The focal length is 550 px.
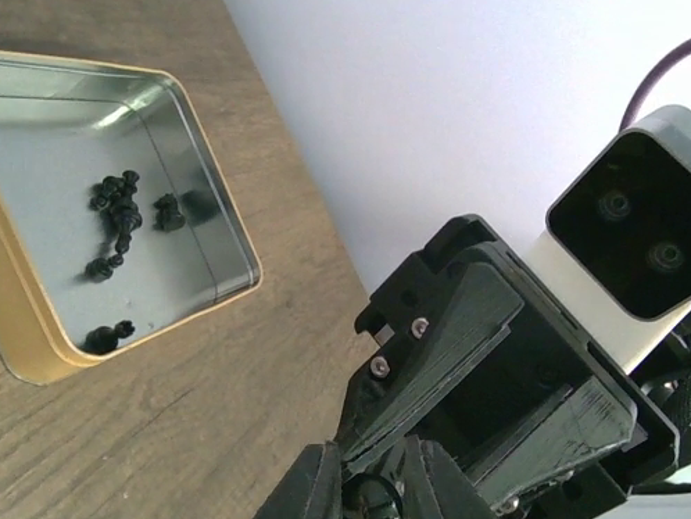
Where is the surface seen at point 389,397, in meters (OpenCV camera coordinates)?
(0.010, 0.032, 0.126)

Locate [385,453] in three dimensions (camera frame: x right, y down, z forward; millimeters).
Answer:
(9, 43, 119)

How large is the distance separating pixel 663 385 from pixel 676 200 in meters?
0.157

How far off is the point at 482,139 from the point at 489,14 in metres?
0.137

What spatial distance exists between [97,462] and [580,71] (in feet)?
1.919

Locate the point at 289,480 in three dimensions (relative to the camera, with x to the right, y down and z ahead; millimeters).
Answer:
(-8, 31, 75)

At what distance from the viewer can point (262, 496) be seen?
0.439 m

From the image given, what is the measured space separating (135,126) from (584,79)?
0.464 m

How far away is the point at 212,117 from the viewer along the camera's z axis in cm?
55.6

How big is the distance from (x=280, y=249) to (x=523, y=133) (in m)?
0.312

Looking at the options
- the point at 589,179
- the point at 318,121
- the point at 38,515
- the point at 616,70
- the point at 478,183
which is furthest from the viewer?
the point at 318,121

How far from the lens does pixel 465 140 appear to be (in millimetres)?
656

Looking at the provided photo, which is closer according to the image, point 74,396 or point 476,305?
point 476,305

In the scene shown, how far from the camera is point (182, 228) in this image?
45.9 cm

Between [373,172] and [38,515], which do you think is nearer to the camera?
[38,515]

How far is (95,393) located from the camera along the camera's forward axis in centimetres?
35.1

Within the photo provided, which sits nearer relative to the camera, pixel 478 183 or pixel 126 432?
pixel 126 432

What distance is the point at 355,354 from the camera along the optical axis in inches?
24.91

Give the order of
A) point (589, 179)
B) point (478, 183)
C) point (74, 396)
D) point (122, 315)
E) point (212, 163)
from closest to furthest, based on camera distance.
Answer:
point (589, 179), point (74, 396), point (122, 315), point (212, 163), point (478, 183)

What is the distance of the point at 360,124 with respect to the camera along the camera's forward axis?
694 mm

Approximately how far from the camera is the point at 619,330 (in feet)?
0.546

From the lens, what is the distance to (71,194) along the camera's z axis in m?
0.384
